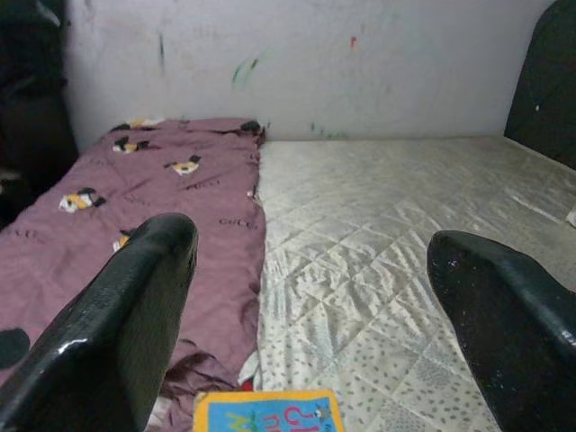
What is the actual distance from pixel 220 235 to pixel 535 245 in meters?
0.73

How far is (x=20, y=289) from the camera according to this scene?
26.30 inches

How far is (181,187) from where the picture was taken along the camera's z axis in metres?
1.04

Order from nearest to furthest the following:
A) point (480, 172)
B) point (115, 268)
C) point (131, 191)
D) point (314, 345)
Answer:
point (115, 268) < point (314, 345) < point (131, 191) < point (480, 172)

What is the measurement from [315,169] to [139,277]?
1.19 m

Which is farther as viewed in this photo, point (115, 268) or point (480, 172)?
point (480, 172)

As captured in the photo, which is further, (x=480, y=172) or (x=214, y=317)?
(x=480, y=172)

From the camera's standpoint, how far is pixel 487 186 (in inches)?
44.74

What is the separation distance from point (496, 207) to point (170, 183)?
36.28 inches

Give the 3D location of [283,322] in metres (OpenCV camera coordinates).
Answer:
(-0.013, 0.183, 0.631)

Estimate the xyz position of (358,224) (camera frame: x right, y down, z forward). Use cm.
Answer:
(16.9, 2.1, 91.8)

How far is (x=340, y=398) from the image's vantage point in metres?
0.51

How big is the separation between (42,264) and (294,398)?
57.7 centimetres

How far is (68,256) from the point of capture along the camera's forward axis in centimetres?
75.1

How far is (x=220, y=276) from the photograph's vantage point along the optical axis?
69.2cm

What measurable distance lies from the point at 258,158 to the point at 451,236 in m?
1.20

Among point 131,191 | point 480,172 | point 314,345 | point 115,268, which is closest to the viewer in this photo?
point 115,268

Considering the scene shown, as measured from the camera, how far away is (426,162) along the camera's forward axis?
4.302 feet

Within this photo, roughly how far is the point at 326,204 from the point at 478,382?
0.94m

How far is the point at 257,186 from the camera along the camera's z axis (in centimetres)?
111.5

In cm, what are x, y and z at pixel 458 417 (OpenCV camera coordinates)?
(22.1, 26.5, 48.3)

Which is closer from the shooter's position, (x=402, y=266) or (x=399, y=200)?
(x=402, y=266)

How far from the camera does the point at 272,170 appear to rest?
1228 mm
